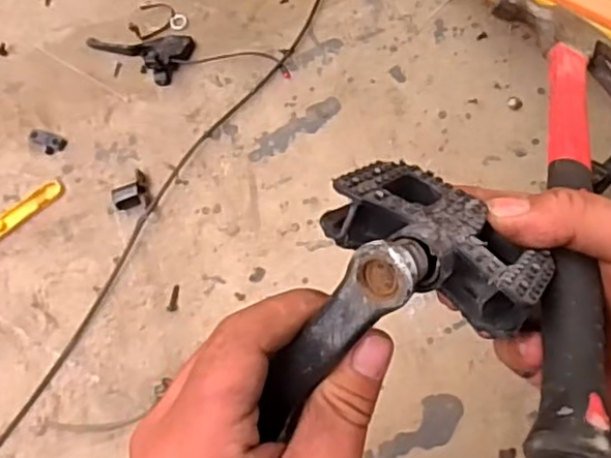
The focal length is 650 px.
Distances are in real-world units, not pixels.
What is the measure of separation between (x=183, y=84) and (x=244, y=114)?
0.107 metres

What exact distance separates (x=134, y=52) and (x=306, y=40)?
258 mm

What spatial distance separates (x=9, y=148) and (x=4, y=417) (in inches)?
14.50

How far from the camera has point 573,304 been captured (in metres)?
0.226

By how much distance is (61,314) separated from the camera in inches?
37.01

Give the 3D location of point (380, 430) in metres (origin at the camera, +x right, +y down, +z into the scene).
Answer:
(0.098, 0.248, 0.824)

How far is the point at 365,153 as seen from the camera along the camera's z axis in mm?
907

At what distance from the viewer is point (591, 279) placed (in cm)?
23.5

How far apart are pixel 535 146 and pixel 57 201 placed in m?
0.677

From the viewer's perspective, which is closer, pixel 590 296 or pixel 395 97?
pixel 590 296

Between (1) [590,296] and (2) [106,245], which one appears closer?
(1) [590,296]

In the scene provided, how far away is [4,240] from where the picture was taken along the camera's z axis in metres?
0.983

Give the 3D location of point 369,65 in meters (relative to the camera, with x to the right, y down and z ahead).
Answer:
(0.098, -0.246, 0.952)

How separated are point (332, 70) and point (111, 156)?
0.340m

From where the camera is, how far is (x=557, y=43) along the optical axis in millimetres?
344

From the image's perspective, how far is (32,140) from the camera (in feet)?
3.328

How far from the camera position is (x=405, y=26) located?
0.957 m

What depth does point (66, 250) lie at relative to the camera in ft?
3.165

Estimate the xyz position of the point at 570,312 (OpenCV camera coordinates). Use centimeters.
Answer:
(9.6, 3.1, 22.5)
